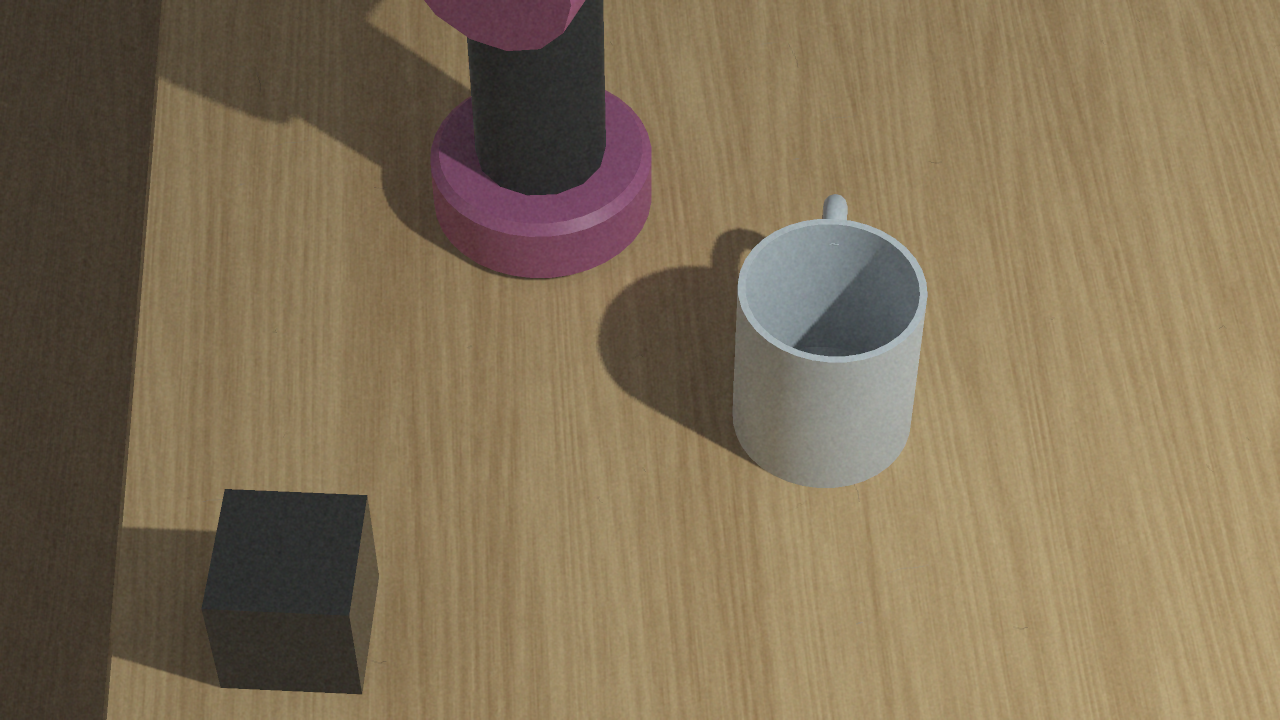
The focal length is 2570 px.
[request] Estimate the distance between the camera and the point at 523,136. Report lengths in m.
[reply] 1.082 metres.
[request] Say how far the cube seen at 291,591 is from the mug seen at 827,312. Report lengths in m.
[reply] 0.264 metres.
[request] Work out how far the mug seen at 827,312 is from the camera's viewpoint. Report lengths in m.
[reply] 1.079 metres.
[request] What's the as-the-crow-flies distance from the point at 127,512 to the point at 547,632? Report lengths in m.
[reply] 0.182 metres.
